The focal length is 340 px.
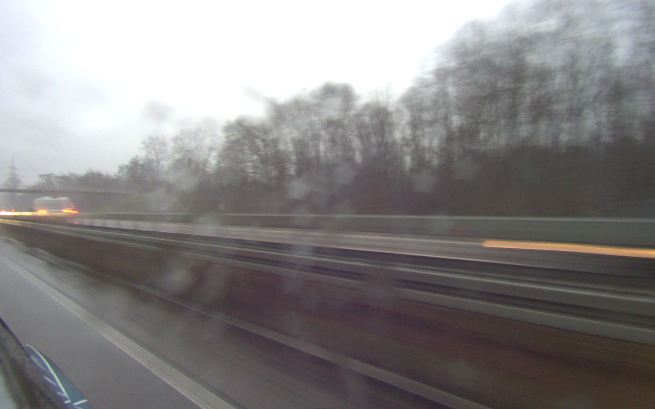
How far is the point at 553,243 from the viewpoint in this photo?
2900 mm

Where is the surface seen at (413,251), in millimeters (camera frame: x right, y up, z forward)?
(1011, -516, 3778)

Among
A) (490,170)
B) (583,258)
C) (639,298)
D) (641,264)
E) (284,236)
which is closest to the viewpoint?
(639,298)

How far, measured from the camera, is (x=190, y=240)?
7400mm

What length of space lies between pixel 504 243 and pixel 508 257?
16.4 inches

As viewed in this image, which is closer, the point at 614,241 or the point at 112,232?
the point at 614,241

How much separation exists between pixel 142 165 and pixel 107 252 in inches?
336

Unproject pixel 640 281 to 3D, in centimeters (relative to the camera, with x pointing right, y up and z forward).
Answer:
(266, -64, 285)

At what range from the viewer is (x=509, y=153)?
31661 mm

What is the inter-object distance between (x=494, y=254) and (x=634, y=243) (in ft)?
3.38

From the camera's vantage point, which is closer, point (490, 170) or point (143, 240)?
point (143, 240)

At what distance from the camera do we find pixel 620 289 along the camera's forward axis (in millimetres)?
2732

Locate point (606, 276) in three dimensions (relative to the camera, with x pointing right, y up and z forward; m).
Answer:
(2.53, -0.64, 3.04)

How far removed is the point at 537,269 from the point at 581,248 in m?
0.65

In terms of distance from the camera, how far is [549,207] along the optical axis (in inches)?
112

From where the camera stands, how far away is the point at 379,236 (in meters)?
3.82

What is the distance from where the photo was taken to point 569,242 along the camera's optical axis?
9.01 feet

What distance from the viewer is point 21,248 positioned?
45.7 feet

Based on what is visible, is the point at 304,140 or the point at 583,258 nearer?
the point at 583,258

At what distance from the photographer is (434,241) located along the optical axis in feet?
11.5

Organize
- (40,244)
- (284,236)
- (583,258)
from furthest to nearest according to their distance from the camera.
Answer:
(40,244), (284,236), (583,258)

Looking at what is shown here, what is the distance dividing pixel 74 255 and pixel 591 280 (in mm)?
11377

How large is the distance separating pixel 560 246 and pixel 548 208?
1.21ft
